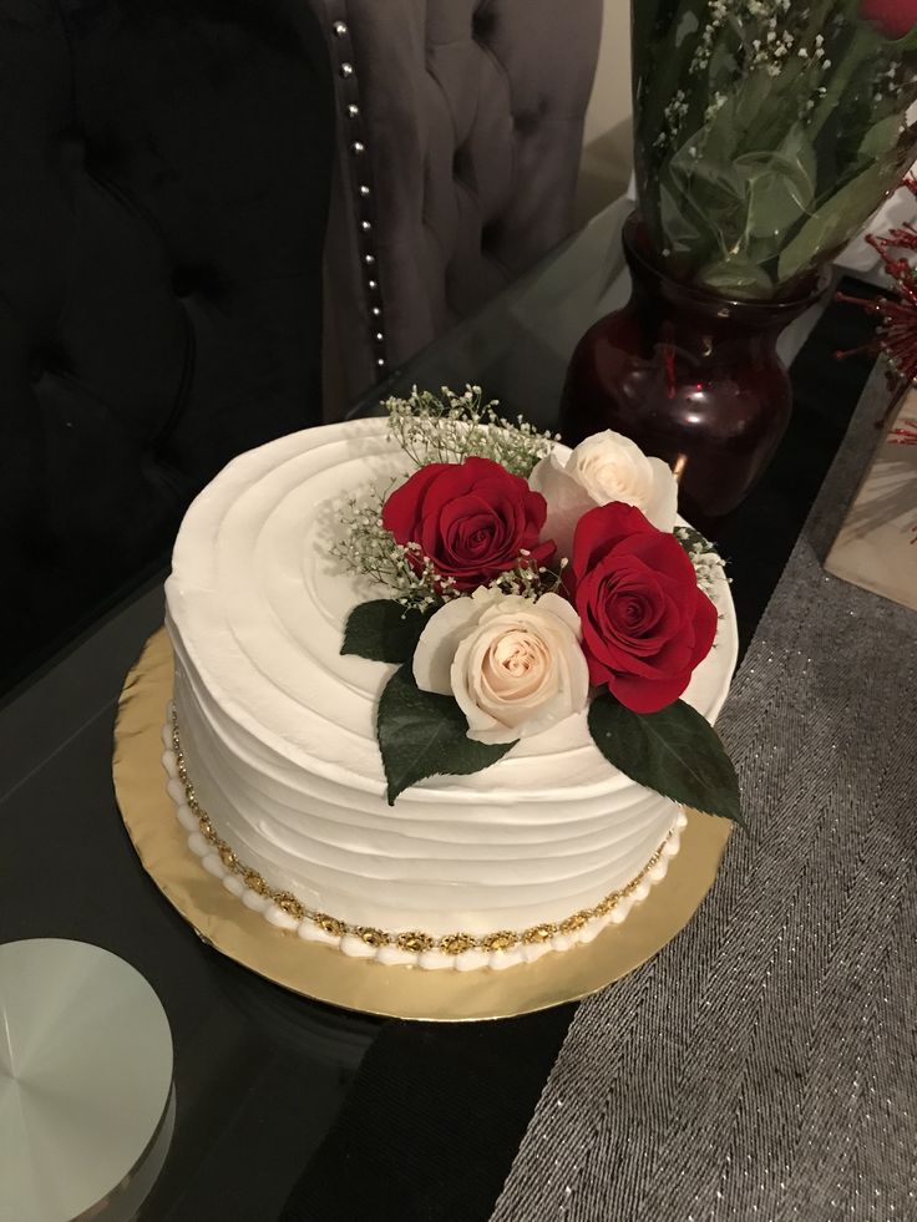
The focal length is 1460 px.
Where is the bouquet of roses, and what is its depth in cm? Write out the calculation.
Pixel: (532, 604)
Endpoints: (386, 406), (738, 817)
Apparent size = sqrt((738 - 386)^2 + (817 - 406)^2) = 541 px
Physical size: about 21.6 cm
Depth = focal length * physical size / apparent size = 1460 * 21.6 / 541 = 58.3 cm
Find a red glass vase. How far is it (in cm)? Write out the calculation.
Pixel: (685, 383)
Endpoints: (623, 233), (755, 480)
Apparent size = sqrt((755 - 623)^2 + (480 - 233)^2) = 280 px
Physical size: about 15.0 cm
Depth = focal length * physical size / apparent size = 1460 * 15.0 / 280 = 78.2 cm
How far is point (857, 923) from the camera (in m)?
0.696
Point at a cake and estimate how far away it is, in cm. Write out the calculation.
Pixel: (328, 762)
Endpoints: (178, 538), (577, 942)
Apparent size = sqrt((577 - 178)^2 + (942 - 538)^2) = 568 px
Physical size: about 24.0 cm
Depth = focal length * physical size / apparent size = 1460 * 24.0 / 568 = 61.7 cm
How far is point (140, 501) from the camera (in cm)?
95.1
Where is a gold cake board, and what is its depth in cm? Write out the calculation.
Pixel: (368, 973)
Endpoints: (123, 819), (627, 973)
Apparent size = sqrt((627 - 123)^2 + (973 - 819)^2) = 527 px
Physical size: about 23.4 cm
Depth = focal length * physical size / apparent size = 1460 * 23.4 / 527 = 64.8 cm
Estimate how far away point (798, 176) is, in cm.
66.8
